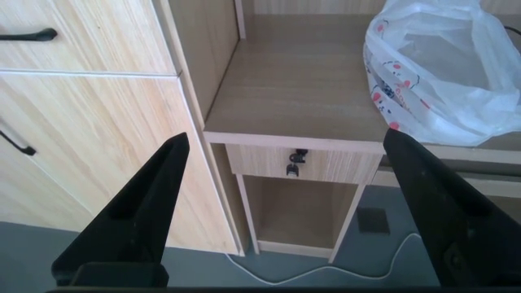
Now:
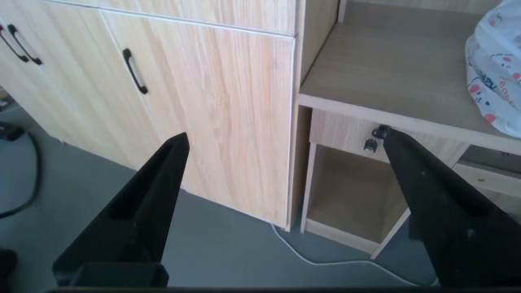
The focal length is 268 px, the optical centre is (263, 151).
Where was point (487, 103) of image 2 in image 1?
[389, 112]
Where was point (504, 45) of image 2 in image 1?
[390, 53]
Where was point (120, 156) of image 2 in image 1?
[34, 219]
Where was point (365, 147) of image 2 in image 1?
[288, 172]
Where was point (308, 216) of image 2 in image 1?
[258, 238]
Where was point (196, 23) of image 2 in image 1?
[61, 73]
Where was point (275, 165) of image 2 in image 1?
[206, 202]
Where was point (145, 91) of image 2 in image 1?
[32, 152]
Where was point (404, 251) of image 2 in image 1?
[358, 246]
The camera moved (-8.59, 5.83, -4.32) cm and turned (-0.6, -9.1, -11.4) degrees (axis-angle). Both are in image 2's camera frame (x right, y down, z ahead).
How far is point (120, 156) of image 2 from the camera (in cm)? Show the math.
Match in image 1: (34, 219)
Lens distortion: small
Without the rotation = (34, 219) rotated by (0.6, 9.1, 11.4) degrees = (92, 171)
Parallax in x = 92 - 120 = -28 px
Pixels from centre = 92 - 263 = -171 px
Depth = (focal length * move right - pixels from centre * move ahead) / parallax = (268 * (-8.59) - (-171) * (-4.32)) / (-28) = (-2302.12 - 738.72) / (-28) = -3040.84 / (-28) = 108.6 cm
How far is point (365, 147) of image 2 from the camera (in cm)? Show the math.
Match in image 1: (288, 172)
Lens distortion: small
Without the rotation = (288, 172) rotated by (0.6, 9.1, 11.4) degrees = (327, 179)
Parallax in x = 327 - 365 = -38 px
Pixels from centre = 327 - 263 = 64 px
Depth = (focal length * move right - pixels from centre * move ahead) / parallax = (268 * (-8.59) - 64 * (-4.32)) / (-38) = (-2302.12 - (-276.48)) / (-38) = -2025.64 / (-38) = 53.3 cm
